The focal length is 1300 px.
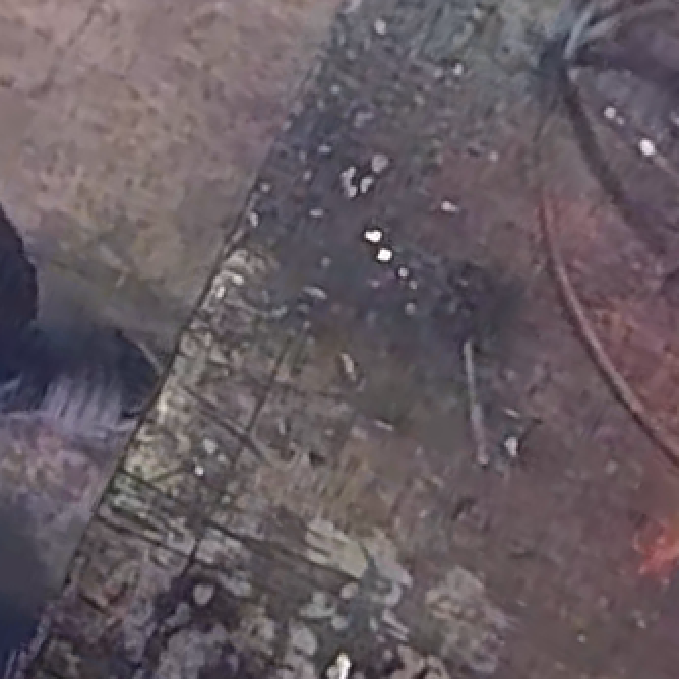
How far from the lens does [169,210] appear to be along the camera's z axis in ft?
4.486

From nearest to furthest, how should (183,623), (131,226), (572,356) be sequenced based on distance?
(183,623), (572,356), (131,226)

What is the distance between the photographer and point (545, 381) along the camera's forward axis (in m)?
0.421

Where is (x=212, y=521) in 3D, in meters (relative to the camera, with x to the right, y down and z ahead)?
(-0.039, 0.056, 0.393)

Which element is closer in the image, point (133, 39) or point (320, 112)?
point (320, 112)

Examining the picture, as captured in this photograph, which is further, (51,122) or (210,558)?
(51,122)

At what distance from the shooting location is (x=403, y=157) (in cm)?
42.9

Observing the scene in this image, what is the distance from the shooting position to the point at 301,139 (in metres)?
0.426

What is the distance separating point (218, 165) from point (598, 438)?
1.025 metres

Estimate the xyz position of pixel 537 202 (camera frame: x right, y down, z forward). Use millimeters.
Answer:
(63, -44, 435)

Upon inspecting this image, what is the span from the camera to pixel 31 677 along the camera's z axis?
37.6 cm

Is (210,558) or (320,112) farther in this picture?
(320,112)

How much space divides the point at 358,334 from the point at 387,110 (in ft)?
0.245

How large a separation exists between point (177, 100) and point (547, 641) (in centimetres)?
110.0

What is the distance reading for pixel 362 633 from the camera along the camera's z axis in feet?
1.286

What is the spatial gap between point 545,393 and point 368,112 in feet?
0.349

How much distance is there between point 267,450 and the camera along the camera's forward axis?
1.319ft

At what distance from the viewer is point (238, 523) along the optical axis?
395 millimetres

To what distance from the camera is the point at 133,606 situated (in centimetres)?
38.4

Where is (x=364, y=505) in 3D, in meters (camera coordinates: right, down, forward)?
(0.008, 0.051, 0.403)

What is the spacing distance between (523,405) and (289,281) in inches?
3.28

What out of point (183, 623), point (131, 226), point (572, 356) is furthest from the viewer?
point (131, 226)

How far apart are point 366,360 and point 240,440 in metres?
0.047
